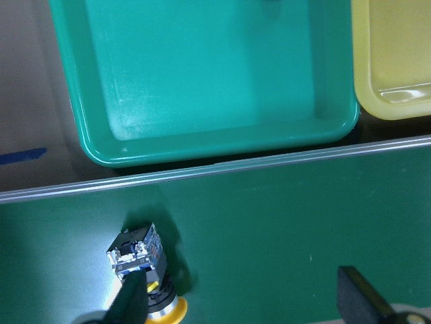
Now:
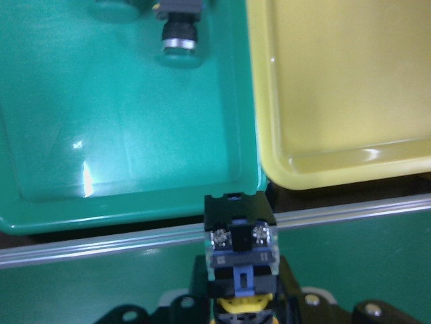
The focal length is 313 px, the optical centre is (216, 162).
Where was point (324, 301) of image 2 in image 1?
on the gripper
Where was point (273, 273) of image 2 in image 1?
on the gripper
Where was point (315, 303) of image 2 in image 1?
on the gripper
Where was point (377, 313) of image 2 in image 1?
on the gripper
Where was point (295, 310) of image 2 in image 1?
on the gripper
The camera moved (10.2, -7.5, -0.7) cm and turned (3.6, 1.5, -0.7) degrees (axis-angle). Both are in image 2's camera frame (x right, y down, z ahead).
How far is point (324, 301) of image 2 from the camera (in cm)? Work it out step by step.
Match in image 1: it moves with the camera, so can't triangulate
Estimated depth ~ 11.1 cm
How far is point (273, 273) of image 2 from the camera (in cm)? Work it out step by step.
Match in image 1: it moves with the camera, so can't triangulate
Estimated depth ~ 13.4 cm
